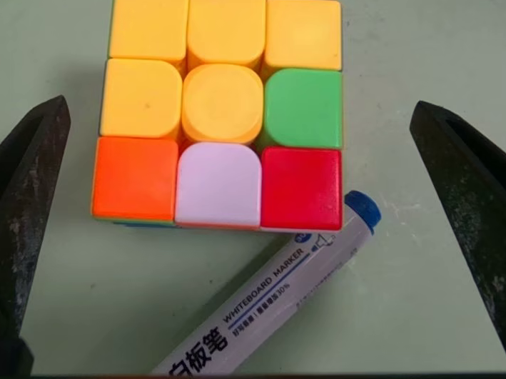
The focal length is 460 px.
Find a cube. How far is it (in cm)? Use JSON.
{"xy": [223, 106], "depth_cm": 10.5}
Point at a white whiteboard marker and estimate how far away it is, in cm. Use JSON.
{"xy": [275, 292], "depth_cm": 13.3}
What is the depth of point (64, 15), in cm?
17.1
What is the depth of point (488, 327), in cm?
14.6
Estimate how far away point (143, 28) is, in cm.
10.9
